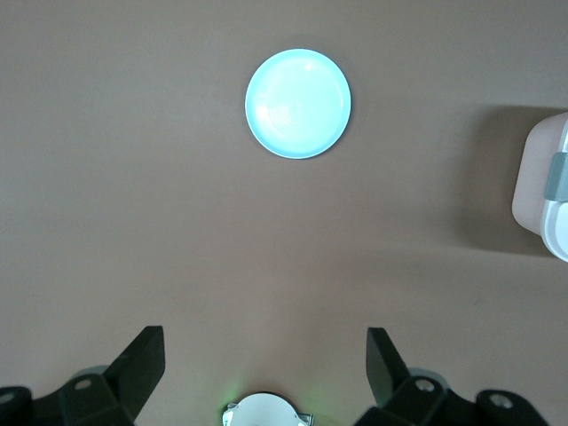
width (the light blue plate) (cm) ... 18.4
